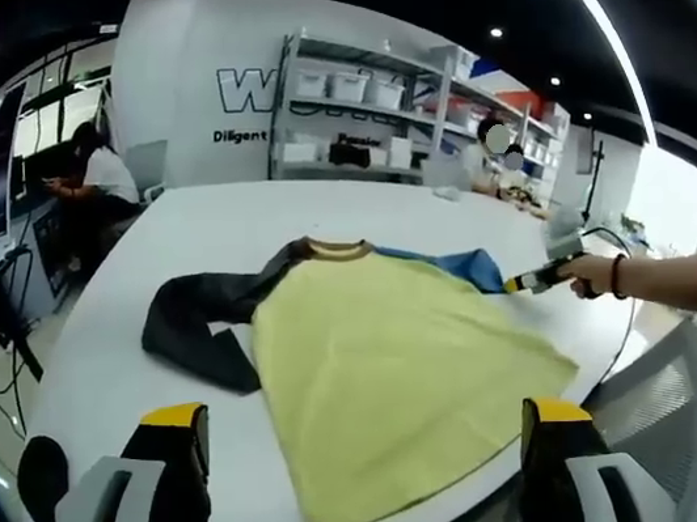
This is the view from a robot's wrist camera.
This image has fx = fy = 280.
Range to the spot at pixel <439, 122>? Give it in cm. Round it. Number only.

239

Estimate depth: the spot at pixel <170, 325>. Give it in cm. Round it. Number only.

26

Of the spot at pixel <467, 302> and the spot at pixel <532, 374>, which one is farther from the camera?

spot at pixel <467, 302>

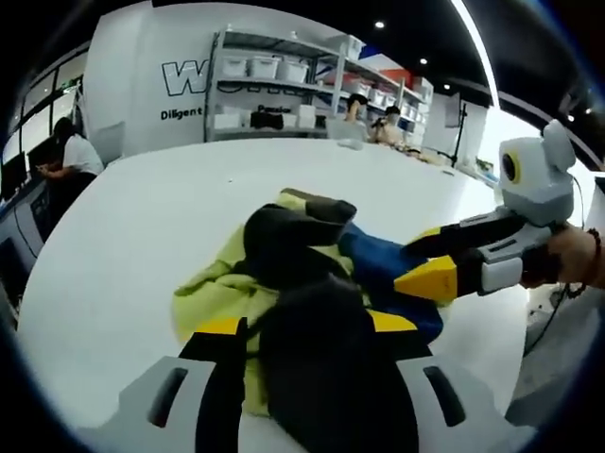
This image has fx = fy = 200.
Range to the spot at pixel <219, 229>? Give it in cm. Round it. Number only.

26

Estimate depth: the spot at pixel <294, 299>. Give it in cm. Round it. Number only.

13

Of the spot at pixel <353, 91> and the spot at pixel <250, 78>, which one is farther from the camera?

spot at pixel <353, 91>

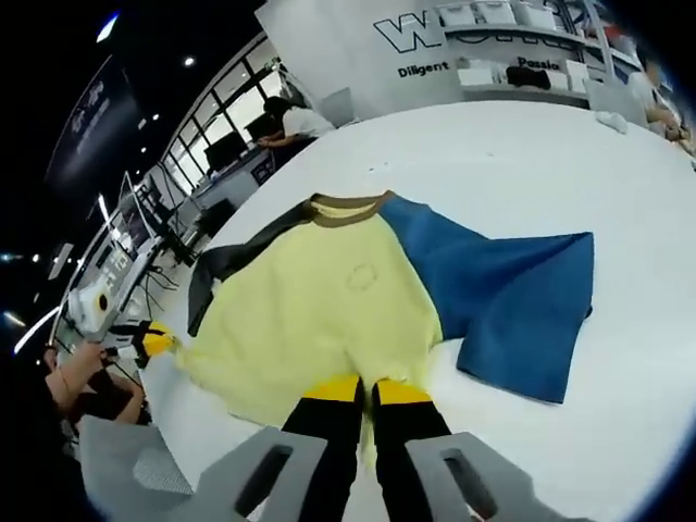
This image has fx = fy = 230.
Range to the spot at pixel <421, 297>? Give it in cm. Round it. Number only.

18

Estimate depth: the spot at pixel <431, 81>. Give it in cm. Round it. Number only.

164

Of the spot at pixel <447, 400> and the spot at pixel <241, 300>, which one is farther from the camera?

spot at pixel <241, 300>

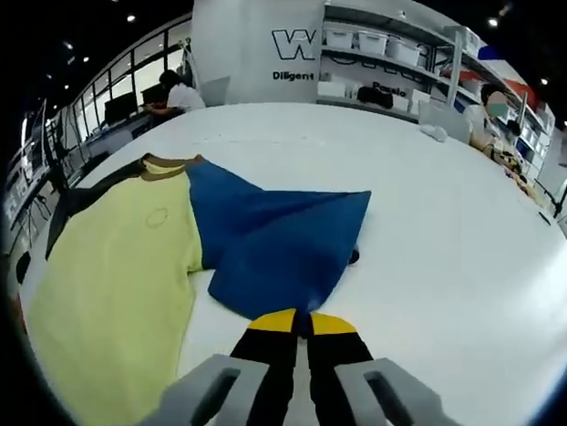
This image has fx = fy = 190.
Range to the spot at pixel <244, 247>? Give it in cm. Round it. Number only.

15

Estimate depth: the spot at pixel <407, 191>. Give it in cm. Round it. Number only.

24

Of the spot at pixel <387, 245> and the spot at pixel <165, 288>, which one is farther from the camera?

spot at pixel <387, 245>

